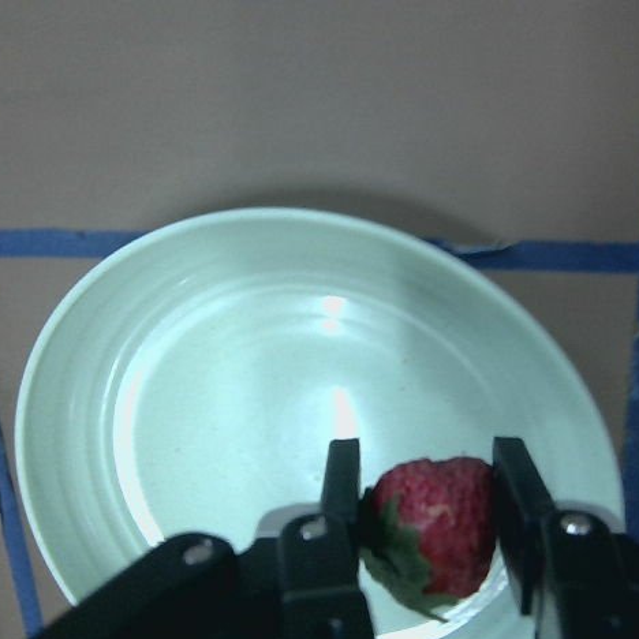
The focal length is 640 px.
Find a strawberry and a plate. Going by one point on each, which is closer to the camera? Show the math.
Strawberry: pixel (428, 531), depth ≈ 13.2 cm
Plate: pixel (245, 337), depth ≈ 21.2 cm
Depths: 13.2 < 21.2
Answer: strawberry
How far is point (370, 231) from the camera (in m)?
0.176
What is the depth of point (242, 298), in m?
0.207
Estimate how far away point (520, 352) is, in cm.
18.6
